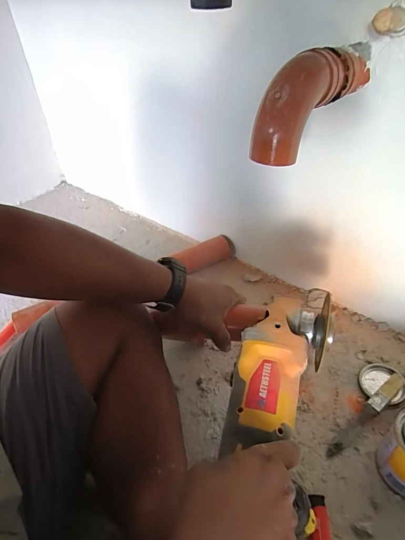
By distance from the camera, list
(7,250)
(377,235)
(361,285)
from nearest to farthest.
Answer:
(7,250) → (377,235) → (361,285)

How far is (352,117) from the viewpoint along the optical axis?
505 millimetres

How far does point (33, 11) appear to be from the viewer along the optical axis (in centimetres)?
90.4

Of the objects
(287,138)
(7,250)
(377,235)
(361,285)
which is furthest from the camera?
(361,285)

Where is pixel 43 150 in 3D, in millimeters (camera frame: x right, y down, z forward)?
(-477, -360, 1056)

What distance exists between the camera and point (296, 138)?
378 mm

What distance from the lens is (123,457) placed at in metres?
0.407

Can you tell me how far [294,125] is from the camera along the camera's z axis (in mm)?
370

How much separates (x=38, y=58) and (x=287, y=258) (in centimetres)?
93.2

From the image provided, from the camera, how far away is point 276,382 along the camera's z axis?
33.9cm

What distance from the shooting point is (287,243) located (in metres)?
0.713

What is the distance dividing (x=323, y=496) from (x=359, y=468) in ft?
0.231

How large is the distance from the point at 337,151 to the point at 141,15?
1.734 feet

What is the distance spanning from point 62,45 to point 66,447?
3.309ft

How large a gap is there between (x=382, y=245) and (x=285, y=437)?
0.395 meters

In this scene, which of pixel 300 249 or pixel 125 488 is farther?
pixel 300 249

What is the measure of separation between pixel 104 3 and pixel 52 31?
0.250 metres

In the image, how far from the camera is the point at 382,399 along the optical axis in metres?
0.530

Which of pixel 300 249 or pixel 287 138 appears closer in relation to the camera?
pixel 287 138

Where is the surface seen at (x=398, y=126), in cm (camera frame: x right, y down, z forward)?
(27.9, -20.3, 48.4)

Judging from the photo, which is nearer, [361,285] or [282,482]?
[282,482]

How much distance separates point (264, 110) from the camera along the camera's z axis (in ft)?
1.237

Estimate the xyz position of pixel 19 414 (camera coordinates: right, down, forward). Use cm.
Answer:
(-20.7, 16.4, 39.3)
